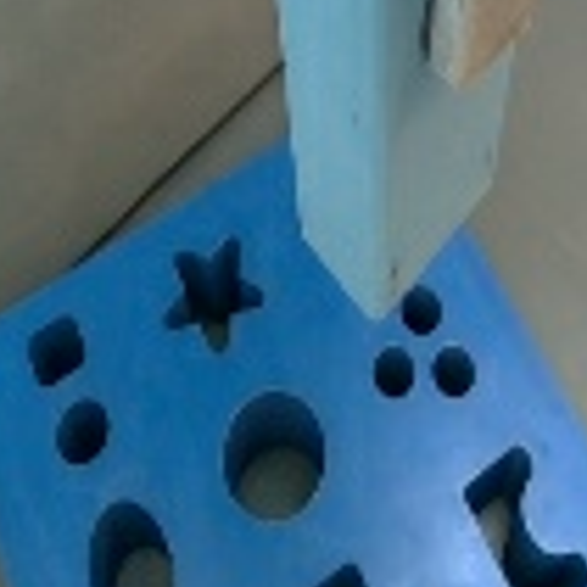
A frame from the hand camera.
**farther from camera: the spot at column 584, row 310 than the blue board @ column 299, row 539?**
Yes

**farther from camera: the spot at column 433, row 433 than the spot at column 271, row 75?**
No

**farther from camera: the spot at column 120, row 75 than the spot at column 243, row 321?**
Yes

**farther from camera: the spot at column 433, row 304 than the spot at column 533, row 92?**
No

